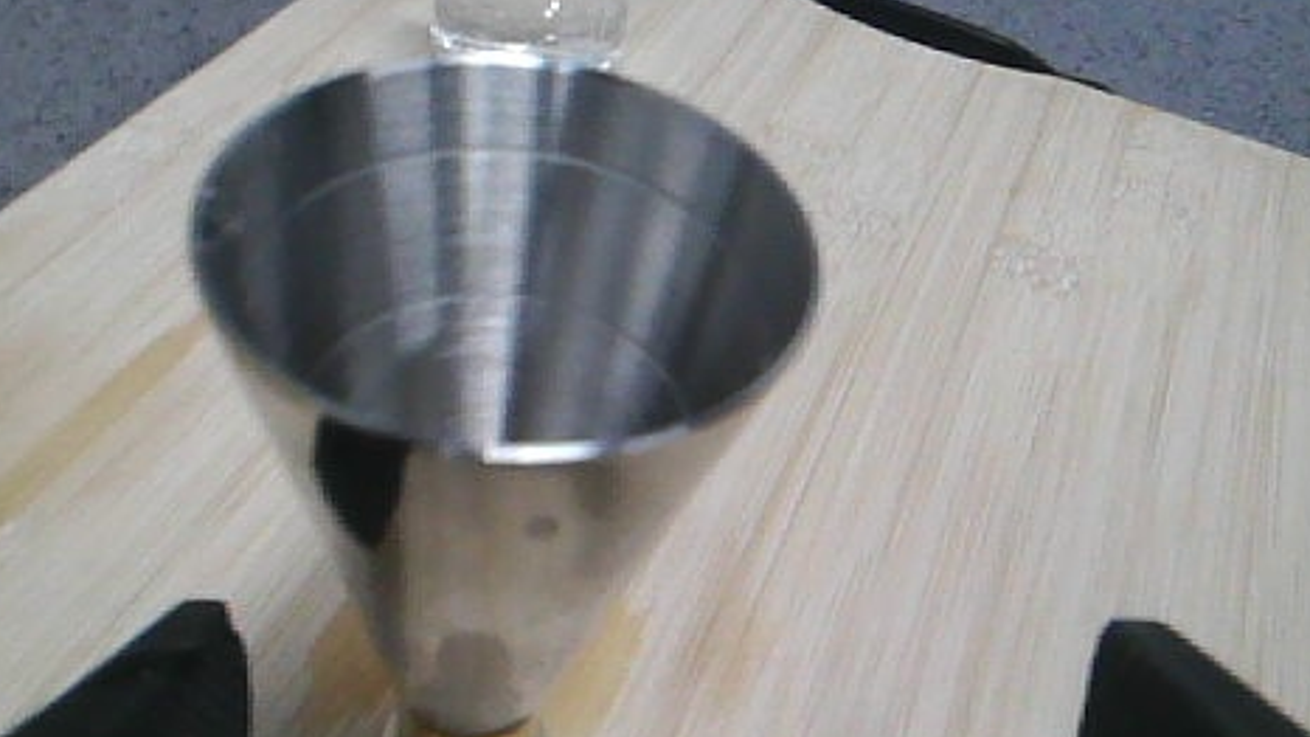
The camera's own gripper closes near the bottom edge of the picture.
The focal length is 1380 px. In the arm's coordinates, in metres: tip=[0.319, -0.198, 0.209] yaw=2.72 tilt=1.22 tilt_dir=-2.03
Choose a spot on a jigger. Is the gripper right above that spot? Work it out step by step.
Jigger: pixel (501, 291)
Going straight down, the gripper lands at: (671, 706)
Error right in the image ≈ -0.018 m
Error up in the image ≈ 0.028 m
Image right, in the arm's axes = (cos(yaw), sin(yaw)) = (cos(2.72), sin(2.72)) = (-0.912, 0.409)
Image up, in the arm's axes = (-sin(yaw), cos(yaw)) = (-0.409, -0.912)
Move = error right * image right + error up * image up = -0.018 * (-0.912, 0.409) + 0.028 * (-0.409, -0.912) = (0.005, -0.033) m
Target = tip + move = (0.319, -0.198) + (0.005, -0.033) = (0.324, -0.231) m
Distance to move = sqrt(0.005^2 + (-0.033)^2) = 0.033 m
Lined up (within 0.02 m)? 0.033 >= 0.02, so no
